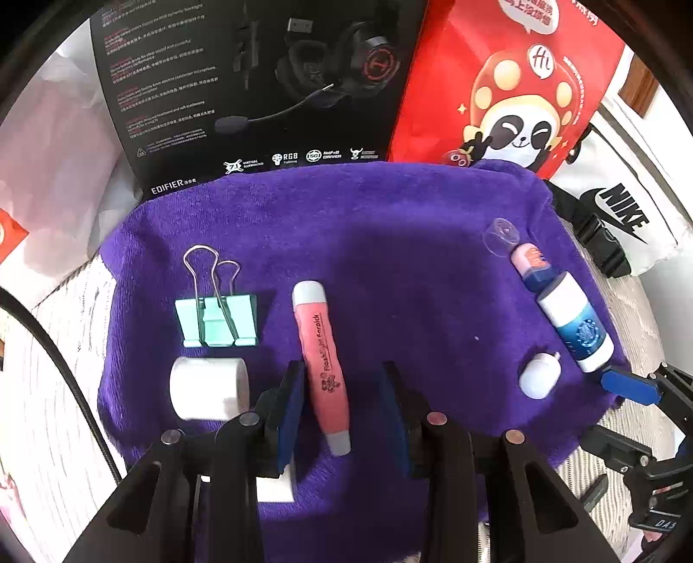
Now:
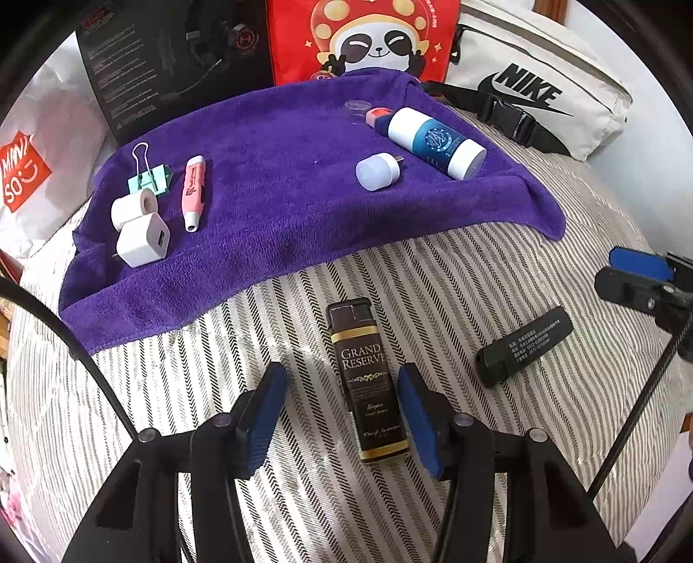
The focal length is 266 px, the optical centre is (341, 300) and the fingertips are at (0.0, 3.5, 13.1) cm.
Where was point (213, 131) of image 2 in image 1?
[312, 215]
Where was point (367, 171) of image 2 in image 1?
[536, 384]
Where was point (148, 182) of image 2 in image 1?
[218, 319]
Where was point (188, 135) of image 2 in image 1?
[270, 213]
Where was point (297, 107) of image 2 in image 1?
[431, 203]
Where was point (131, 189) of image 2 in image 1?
[185, 325]
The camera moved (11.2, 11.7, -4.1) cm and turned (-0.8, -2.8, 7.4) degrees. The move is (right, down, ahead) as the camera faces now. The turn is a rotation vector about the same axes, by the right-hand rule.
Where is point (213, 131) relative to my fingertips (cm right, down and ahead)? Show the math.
Same point in image 1: (312, 215)
Lens distortion: too large to triangulate
Depth by eye ≈ 20.6 cm
Right of the camera ≈ -13.0 cm
Down from the camera ≈ -17.1 cm
Offset = (right, down, depth) − fingertips = (-13.0, -17.1, 20.6) − (0.0, 3.5, 13.1) = (-13.0, -20.6, 7.5) cm
Between the fingers? no
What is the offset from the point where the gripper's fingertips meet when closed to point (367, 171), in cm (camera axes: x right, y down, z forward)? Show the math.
Same point in image 1: (536, 384)
Lens distortion: too large to triangulate
Depth by eye ≈ 15.8 cm
Right of the camera ≈ 1.7 cm
Down from the camera ≈ -8.4 cm
Offset = (right, down, depth) − fingertips = (1.7, -8.4, 15.8) − (0.0, 3.5, 13.1) = (1.7, -11.9, 2.7) cm
Between the fingers? no
